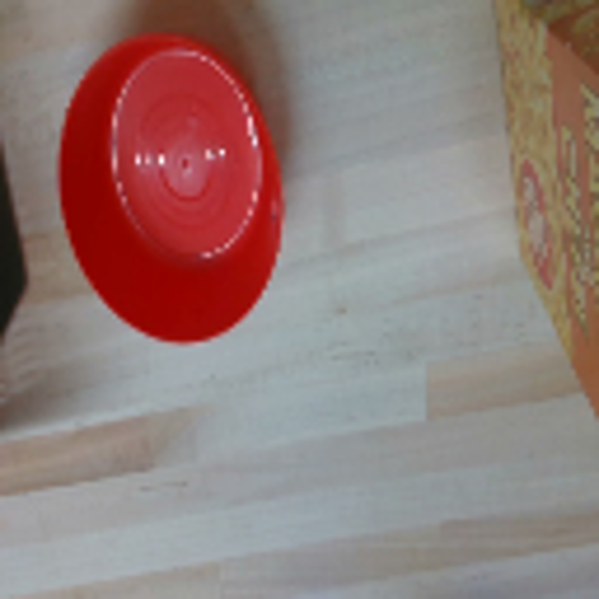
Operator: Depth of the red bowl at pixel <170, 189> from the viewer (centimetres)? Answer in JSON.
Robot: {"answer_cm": 36.6}
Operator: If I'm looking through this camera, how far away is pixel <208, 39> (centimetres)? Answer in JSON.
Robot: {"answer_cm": 33.9}
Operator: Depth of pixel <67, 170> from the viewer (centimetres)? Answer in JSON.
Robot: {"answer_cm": 33.9}
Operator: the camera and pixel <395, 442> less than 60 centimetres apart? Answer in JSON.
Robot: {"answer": true}
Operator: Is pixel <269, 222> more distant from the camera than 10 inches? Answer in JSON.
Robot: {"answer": true}
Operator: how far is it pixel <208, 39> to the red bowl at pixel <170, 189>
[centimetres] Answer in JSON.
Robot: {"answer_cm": 7.3}
